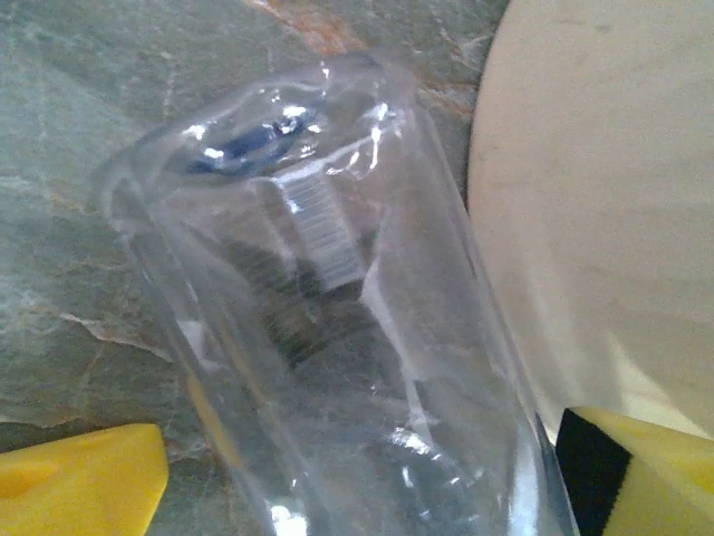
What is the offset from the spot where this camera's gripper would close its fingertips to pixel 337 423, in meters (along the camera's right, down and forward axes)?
(-0.005, 0.003, 0.015)

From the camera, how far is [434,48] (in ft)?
0.40

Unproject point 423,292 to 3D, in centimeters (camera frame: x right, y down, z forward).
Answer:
(2.0, 0.6, 12.1)

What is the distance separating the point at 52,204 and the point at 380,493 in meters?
0.10

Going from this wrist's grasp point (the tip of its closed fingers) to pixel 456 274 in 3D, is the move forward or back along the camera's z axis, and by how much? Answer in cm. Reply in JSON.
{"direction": "forward", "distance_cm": 3.1}

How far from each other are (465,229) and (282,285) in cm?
5.5

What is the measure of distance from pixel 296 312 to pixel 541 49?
0.09 m

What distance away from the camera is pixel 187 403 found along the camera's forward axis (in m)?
0.10

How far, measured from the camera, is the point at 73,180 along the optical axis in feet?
0.28

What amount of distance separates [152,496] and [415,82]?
116 millimetres

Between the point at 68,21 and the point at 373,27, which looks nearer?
the point at 68,21

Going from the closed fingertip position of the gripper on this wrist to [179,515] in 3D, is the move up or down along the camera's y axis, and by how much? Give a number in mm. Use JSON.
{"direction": "down", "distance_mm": 20}

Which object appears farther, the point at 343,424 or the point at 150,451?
the point at 343,424

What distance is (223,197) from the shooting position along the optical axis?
0.10 meters

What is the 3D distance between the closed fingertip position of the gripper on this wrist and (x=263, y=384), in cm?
2.6

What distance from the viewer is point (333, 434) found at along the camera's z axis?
108mm

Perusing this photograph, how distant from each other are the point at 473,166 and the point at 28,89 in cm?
10.3

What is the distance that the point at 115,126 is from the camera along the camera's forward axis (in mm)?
88

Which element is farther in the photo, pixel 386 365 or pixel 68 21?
pixel 386 365

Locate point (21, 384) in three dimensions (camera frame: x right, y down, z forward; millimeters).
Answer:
(-63, 22, 83)

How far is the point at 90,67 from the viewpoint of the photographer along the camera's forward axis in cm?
8.5

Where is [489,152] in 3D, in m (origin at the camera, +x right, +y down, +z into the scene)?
(0.036, -0.031, 0.116)

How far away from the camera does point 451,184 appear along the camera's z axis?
0.12m

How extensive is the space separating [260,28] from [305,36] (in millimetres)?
11

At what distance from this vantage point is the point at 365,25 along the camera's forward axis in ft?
0.36
